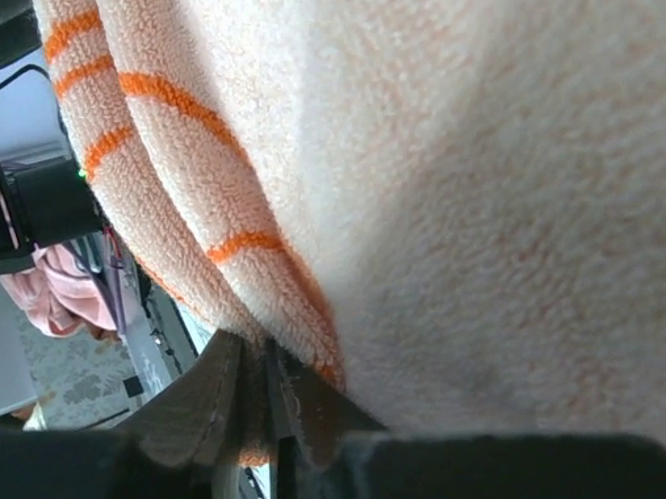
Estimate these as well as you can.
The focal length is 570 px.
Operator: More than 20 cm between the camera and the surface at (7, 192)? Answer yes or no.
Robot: yes
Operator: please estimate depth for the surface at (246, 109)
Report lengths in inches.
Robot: 4.4
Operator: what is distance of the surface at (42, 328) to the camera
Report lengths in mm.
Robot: 863
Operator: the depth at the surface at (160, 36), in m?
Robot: 0.120
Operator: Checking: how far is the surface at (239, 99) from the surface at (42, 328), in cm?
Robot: 88.7
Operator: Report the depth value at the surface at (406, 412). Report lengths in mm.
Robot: 100
